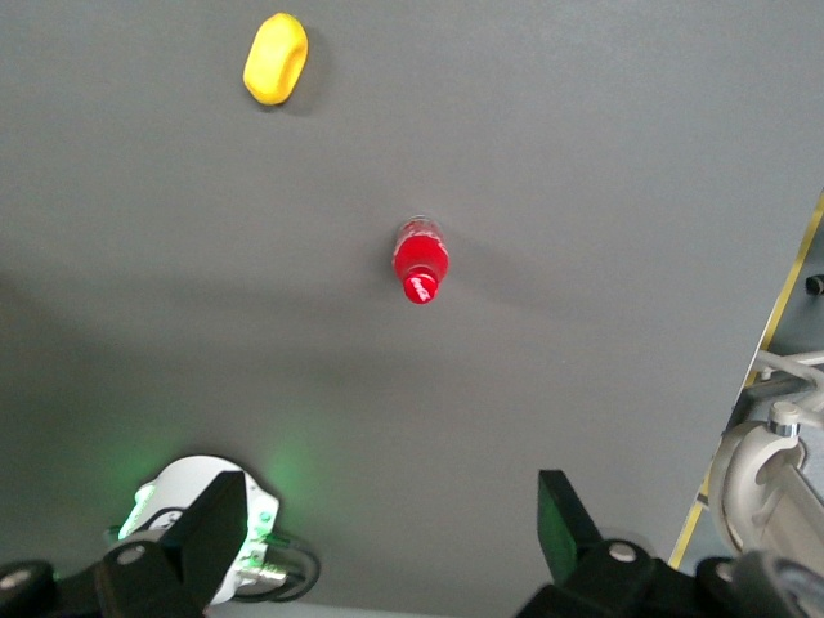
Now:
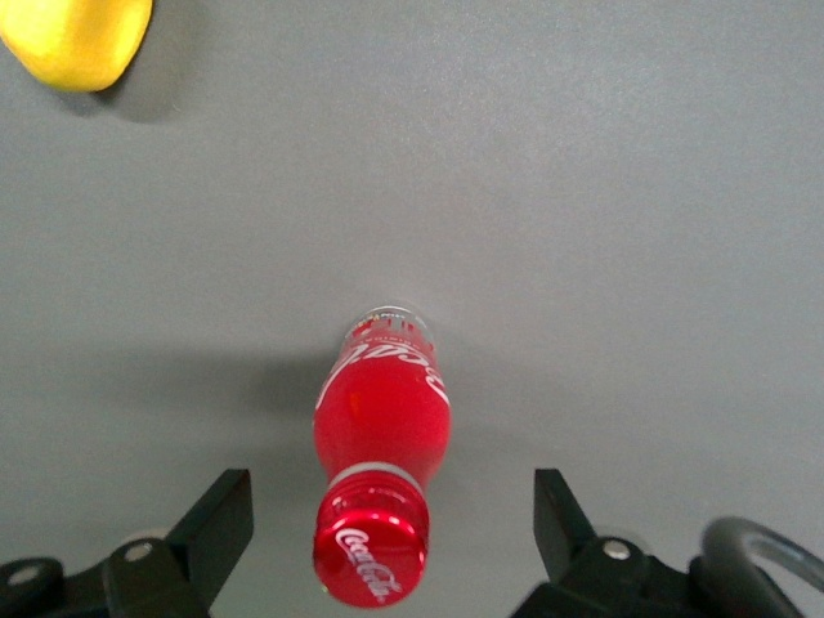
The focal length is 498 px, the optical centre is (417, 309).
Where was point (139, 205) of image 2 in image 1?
[295, 159]
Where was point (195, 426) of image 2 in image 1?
[319, 275]
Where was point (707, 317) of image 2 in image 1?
[593, 226]
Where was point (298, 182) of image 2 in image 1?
[376, 148]
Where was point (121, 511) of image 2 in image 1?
[280, 319]
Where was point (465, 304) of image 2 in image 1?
[461, 215]
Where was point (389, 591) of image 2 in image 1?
[426, 298]
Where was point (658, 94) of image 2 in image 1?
[570, 103]
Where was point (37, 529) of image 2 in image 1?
[239, 326]
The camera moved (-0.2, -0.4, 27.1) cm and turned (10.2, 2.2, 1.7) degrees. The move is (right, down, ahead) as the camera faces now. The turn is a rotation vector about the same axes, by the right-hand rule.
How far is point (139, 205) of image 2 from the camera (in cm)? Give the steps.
Match in image 1: (295, 159)
Lens distortion: small
Without the rotation = (295, 159) rotated by (-10.2, -2.2, -1.7) degrees = (276, 255)
Parallax in x = 276 - 139 = 137 px
Pixels from centre = 276 - 417 = -141 px
Depth = (focal length * move right - pixels from centre * move ahead) / parallax = (498 * (-0.2) - (-141) * 27.1) / 137 = (-99.6 - (-3821.1)) / 137 = 3721.5 / 137 = 27.2 cm
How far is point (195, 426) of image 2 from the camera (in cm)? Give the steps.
Match in image 1: (319, 275)
Lens distortion: small
Without the rotation = (319, 275) rotated by (-10.2, -2.2, -1.7) degrees = (299, 367)
Parallax in x = 299 - 195 = 104 px
Pixels from centre = 299 - 417 = -118 px
Depth = (focal length * move right - pixels from centre * move ahead) / parallax = (498 * (-0.2) - (-118) * 27.1) / 104 = (-99.6 - (-3197.8)) / 104 = 3098.2 / 104 = 29.8 cm
